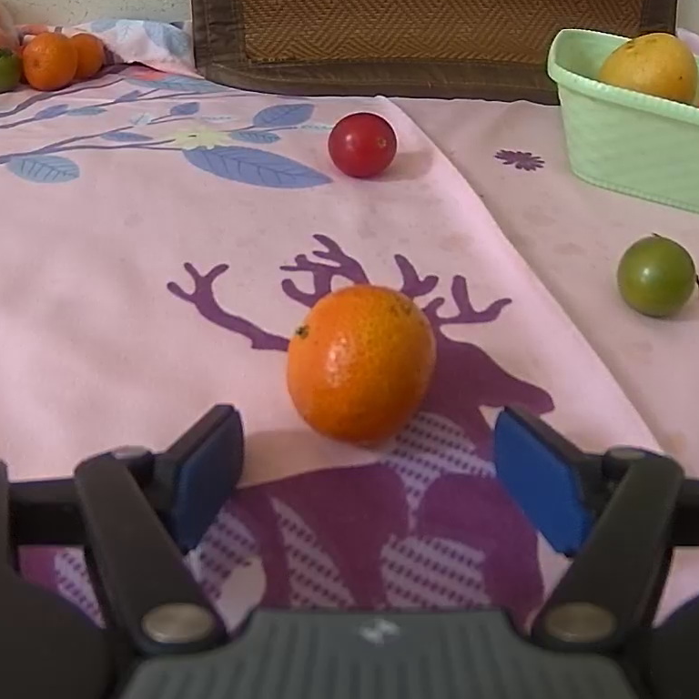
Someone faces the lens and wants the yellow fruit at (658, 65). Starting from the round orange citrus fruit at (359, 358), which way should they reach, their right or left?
Left.
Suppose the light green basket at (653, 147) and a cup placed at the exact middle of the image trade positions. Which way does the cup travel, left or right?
Right.
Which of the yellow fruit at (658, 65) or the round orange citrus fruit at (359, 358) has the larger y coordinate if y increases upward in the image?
The yellow fruit.
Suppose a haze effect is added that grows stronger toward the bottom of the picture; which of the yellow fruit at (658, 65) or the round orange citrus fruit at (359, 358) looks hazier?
The round orange citrus fruit.
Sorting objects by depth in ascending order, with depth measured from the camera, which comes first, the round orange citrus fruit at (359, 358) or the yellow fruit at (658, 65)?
The round orange citrus fruit.
